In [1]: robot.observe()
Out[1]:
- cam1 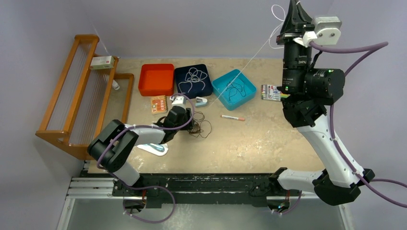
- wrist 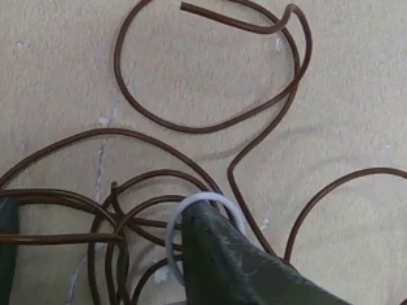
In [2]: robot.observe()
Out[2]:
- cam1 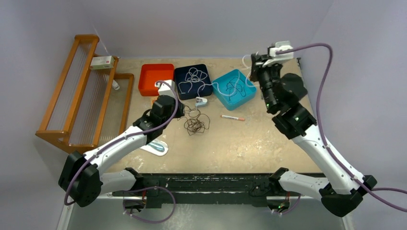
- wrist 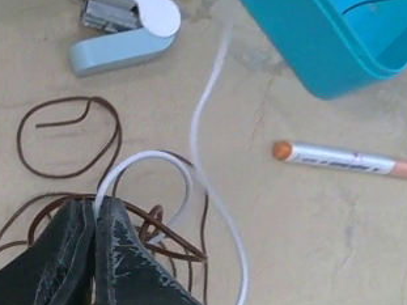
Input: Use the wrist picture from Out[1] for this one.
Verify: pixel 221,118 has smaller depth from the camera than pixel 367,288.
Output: Yes.
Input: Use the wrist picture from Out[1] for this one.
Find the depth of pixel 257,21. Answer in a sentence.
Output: That's 182 mm.
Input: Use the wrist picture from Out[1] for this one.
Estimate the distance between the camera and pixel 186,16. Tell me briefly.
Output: Close to 171 mm.
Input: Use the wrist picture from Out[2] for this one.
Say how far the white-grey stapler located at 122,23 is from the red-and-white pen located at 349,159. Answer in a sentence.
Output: That's roughly 179 mm.
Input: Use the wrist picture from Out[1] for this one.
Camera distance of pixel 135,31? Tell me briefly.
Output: Roughly 164 mm from the viewpoint.
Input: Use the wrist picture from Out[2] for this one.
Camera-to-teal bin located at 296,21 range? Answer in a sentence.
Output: Its depth is about 369 mm.
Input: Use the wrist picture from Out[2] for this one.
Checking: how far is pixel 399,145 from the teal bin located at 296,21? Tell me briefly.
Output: Roughly 131 mm.
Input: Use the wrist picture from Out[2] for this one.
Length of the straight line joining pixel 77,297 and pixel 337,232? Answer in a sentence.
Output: It comes to 324 mm.
